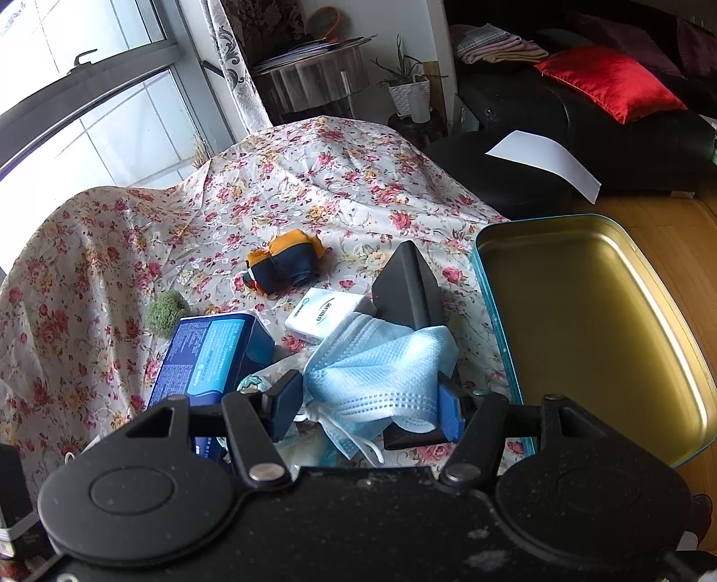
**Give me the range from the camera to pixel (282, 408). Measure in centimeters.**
11.1 cm

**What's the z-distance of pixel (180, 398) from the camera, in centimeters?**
8.6 cm

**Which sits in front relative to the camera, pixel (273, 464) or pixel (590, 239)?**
pixel (273, 464)

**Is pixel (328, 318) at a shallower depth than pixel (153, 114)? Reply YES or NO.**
YES

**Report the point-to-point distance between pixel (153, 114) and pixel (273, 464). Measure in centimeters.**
147.7 cm

